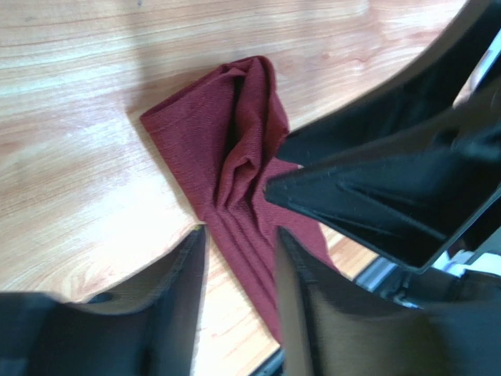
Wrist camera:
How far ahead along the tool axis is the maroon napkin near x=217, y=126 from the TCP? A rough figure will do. 8 centimetres in the pointing direction.
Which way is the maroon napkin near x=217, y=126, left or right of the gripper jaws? Left for the maroon napkin near x=217, y=126.
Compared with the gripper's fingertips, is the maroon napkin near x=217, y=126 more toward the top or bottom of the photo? The maroon napkin near x=217, y=126 is nearer the top of the photo than the gripper's fingertips.
